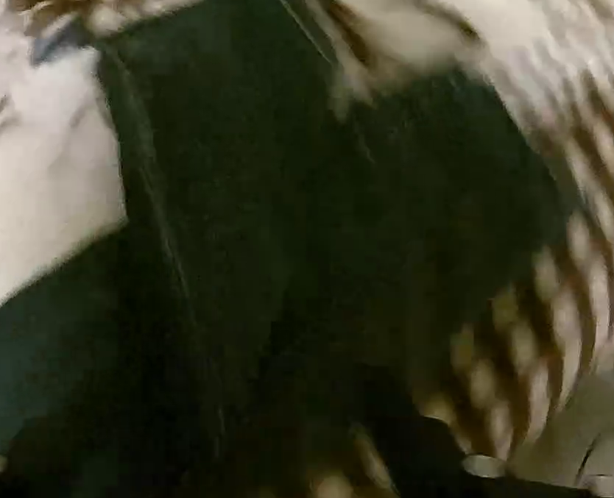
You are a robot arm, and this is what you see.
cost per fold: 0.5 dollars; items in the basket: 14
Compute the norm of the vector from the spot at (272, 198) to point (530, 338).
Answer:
Close to 0.101 m.
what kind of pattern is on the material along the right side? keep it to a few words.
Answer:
brown and cream checks
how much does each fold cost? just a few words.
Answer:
0.5 dollars
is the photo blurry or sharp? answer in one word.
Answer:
blurry
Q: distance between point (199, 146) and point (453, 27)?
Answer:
Approximately 0.113 m.
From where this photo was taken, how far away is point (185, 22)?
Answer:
Close to 0.151 m.
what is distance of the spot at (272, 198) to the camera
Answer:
It's 0.142 m away.
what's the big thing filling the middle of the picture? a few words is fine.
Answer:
a dark piece of fabric
